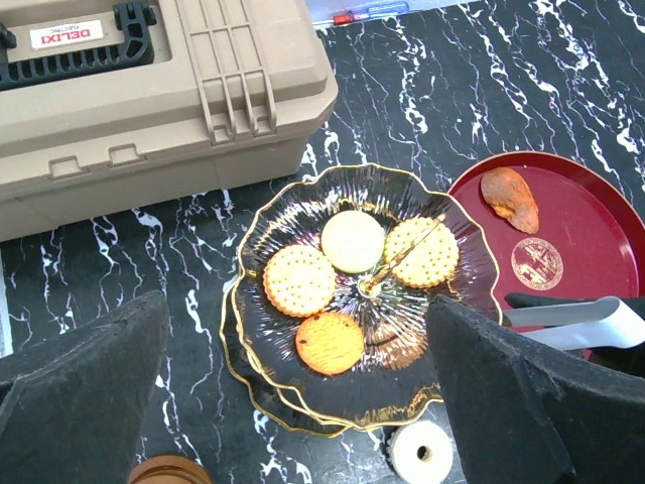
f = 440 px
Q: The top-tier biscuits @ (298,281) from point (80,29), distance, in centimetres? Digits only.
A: 30.3
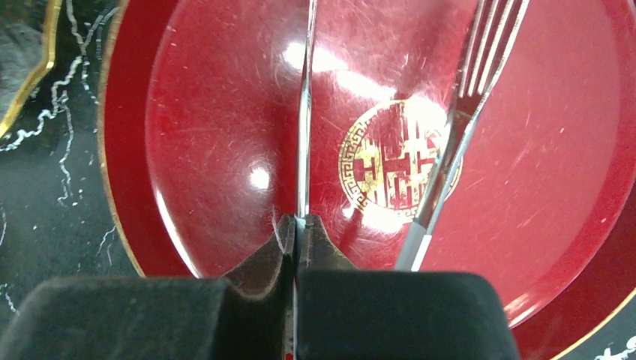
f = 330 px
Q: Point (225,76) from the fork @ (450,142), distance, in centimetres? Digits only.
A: 12.6
